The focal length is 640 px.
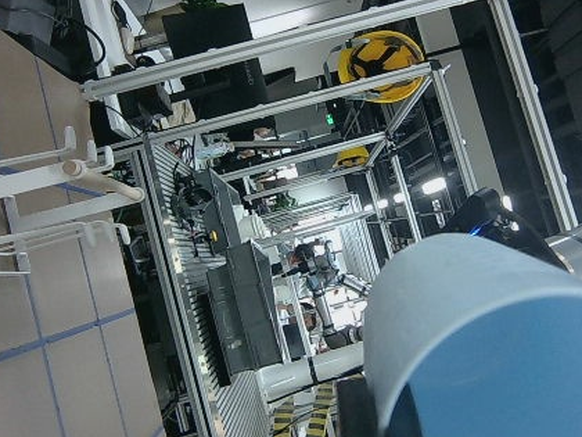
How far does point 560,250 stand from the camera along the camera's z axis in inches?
22.13

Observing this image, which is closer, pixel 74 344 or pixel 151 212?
pixel 74 344

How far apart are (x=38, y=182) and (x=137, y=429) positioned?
2.238ft

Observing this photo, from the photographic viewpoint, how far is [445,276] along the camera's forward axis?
0.168 metres

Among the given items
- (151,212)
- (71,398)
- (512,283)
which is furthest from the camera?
(151,212)

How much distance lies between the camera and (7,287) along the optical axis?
827mm

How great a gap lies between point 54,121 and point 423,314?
1107 mm

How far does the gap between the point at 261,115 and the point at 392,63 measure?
0.456 m

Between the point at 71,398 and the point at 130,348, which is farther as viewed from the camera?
the point at 130,348

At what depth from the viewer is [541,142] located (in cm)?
130.3

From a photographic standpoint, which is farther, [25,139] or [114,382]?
[114,382]

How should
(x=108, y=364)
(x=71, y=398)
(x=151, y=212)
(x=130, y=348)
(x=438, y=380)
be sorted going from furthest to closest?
(x=151, y=212)
(x=130, y=348)
(x=108, y=364)
(x=71, y=398)
(x=438, y=380)

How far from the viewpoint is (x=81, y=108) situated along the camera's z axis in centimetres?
132.0

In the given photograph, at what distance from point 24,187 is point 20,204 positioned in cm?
29.1

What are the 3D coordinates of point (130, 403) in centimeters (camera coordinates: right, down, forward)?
(-28.6, 33.0, 118.6)

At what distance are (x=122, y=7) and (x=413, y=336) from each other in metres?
2.503

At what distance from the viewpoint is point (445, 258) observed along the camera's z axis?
0.187m

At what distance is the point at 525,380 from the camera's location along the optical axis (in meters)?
0.205

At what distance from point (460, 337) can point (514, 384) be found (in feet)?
0.075

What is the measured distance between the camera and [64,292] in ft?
3.297

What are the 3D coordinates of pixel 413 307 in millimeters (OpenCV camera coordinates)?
(31, 23, 163)

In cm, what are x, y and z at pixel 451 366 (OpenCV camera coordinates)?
(5.4, 5.0, 21.8)

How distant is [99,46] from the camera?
1350mm
